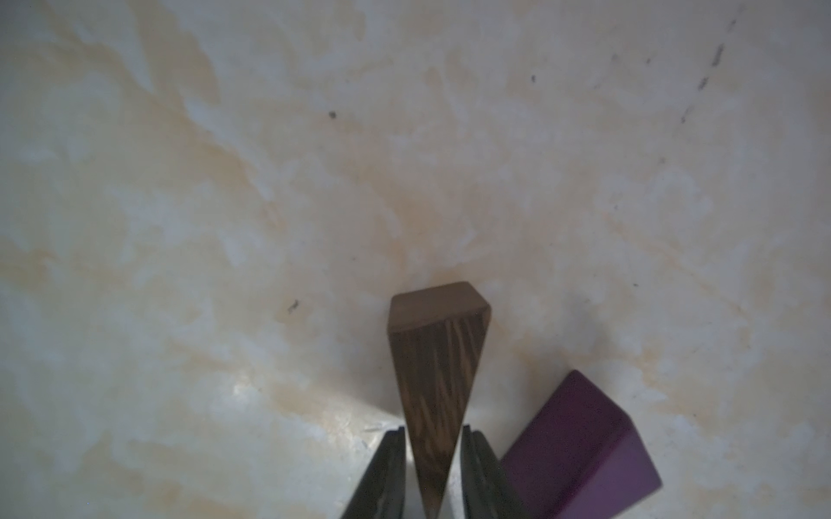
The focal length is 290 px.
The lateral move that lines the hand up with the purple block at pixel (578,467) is 4.5cm to the right.
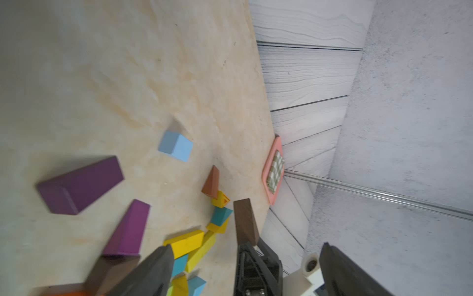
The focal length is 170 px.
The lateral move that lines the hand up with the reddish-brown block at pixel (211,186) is 6.4cm to the left.
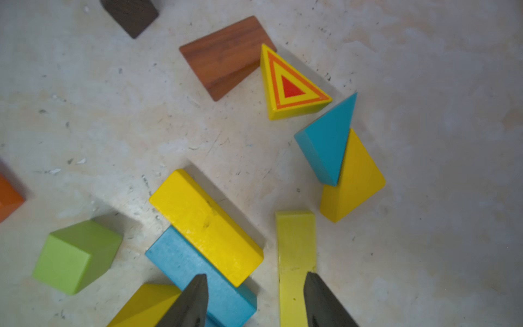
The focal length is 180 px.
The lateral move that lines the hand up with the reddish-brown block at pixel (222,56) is 2.5cm to the left.
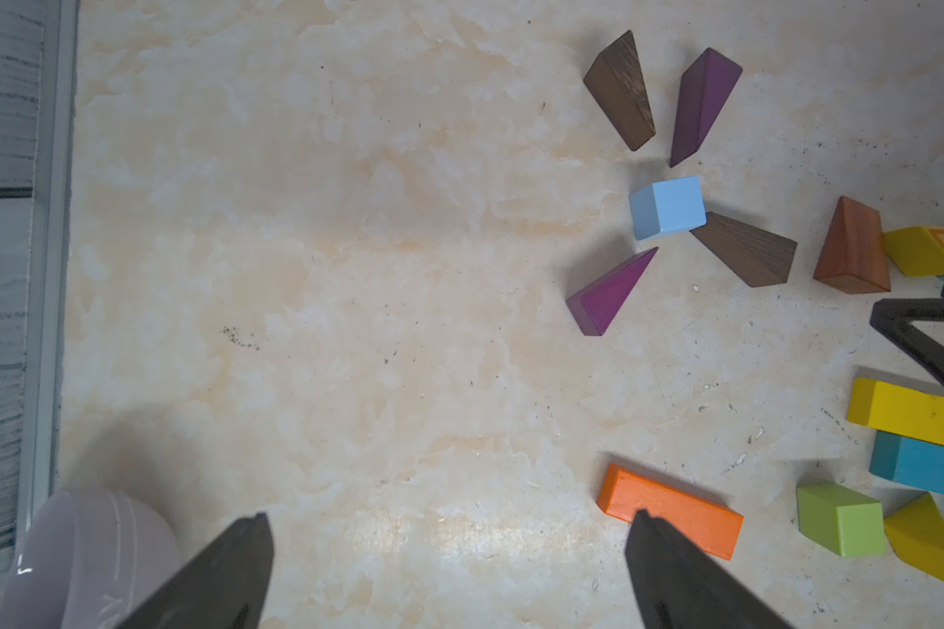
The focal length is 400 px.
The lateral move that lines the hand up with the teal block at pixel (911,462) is 30.9cm to the right.
